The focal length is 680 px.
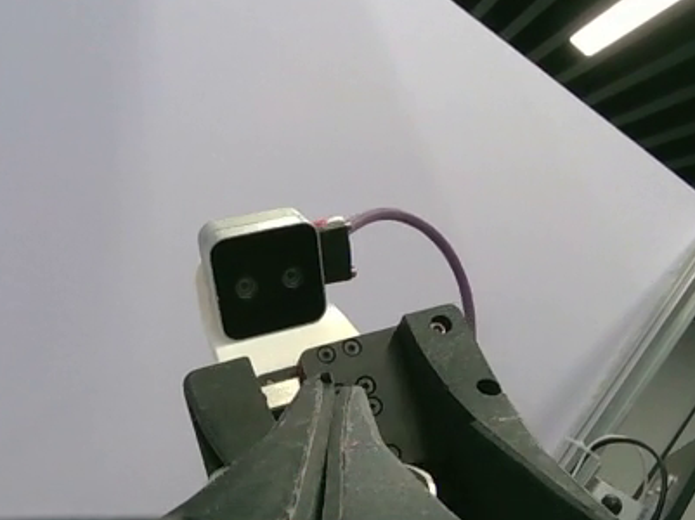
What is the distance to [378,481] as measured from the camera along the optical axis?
0.088 metres

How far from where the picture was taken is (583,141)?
0.812 metres

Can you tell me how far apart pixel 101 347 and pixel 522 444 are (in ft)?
1.987

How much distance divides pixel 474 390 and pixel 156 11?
0.658 m

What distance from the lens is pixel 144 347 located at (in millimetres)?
712

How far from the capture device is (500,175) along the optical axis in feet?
2.596

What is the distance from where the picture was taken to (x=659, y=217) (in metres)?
0.819

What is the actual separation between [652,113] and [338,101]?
256.1 cm

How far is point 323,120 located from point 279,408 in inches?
22.48

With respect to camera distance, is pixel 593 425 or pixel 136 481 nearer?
pixel 136 481

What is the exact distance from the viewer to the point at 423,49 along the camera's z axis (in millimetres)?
790

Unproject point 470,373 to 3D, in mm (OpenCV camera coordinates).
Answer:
(40, 37, 220)

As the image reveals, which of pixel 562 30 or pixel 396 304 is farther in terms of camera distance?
pixel 562 30

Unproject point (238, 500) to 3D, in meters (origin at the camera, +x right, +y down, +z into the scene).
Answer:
(-0.013, 0.029, 0.082)

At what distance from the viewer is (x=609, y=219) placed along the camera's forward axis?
80.8 centimetres

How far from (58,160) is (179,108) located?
136 mm

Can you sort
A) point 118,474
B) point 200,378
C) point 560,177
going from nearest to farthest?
point 200,378 → point 118,474 → point 560,177

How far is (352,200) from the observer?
0.761 m

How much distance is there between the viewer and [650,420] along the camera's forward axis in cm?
433.5

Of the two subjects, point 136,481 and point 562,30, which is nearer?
point 136,481

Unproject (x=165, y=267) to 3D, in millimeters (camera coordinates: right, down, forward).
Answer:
(-191, 9, 723)

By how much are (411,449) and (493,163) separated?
1.996 feet

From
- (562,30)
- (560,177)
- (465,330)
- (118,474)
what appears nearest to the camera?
(465,330)
